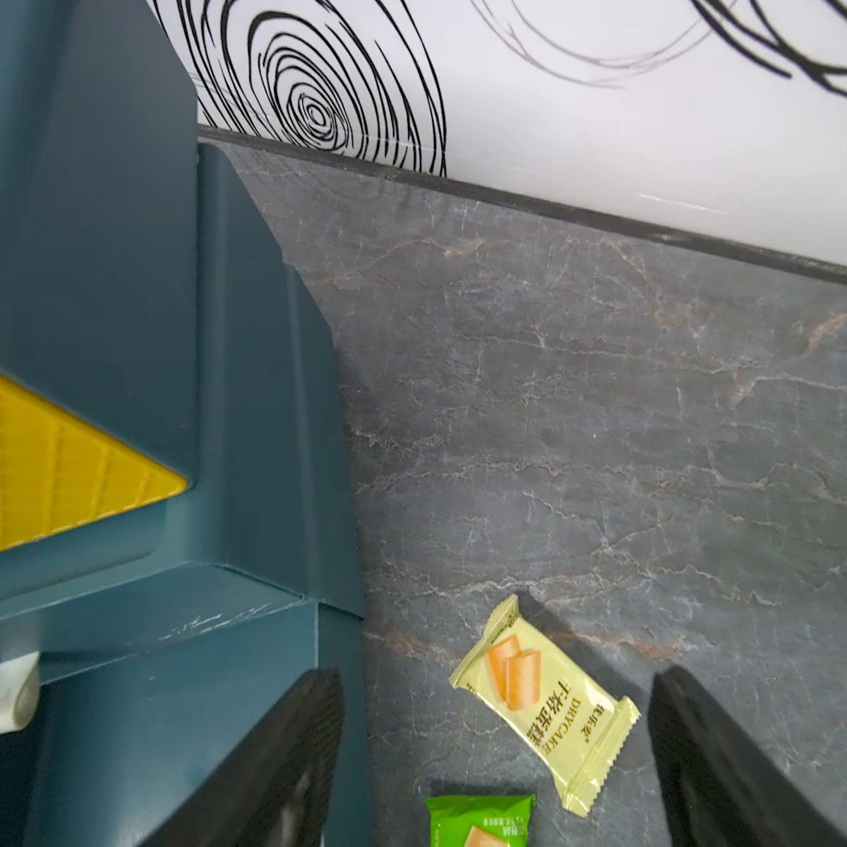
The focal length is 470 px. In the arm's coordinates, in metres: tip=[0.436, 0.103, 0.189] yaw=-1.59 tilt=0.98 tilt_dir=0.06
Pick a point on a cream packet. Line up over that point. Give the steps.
Cream packet: pixel (538, 701)
Where the gripper would land: (532, 703)
Gap right in the picture ~ 0.004 m
Gap up in the picture ~ 0.001 m
Picture right, in the arm's axes = (cos(yaw), sin(yaw)) = (cos(-1.59), sin(-1.59)) = (-0.019, -1.000)
Picture up, in the arm's axes = (-sin(yaw), cos(yaw)) = (1.000, -0.019)
Move = gap right * picture right + gap up * picture up = 0.004 * (-0.019, -1.000) + 0.001 * (1.000, -0.019) = (0.001, -0.004) m
Goal = tip + move = (0.436, 0.103) + (0.001, -0.004) = (0.437, 0.099) m
Distance to move = sqrt(0.001**2 + (-0.004)**2) = 0.004 m
Already lined up (within 0.02 m)? 0.004 < 0.02, so yes
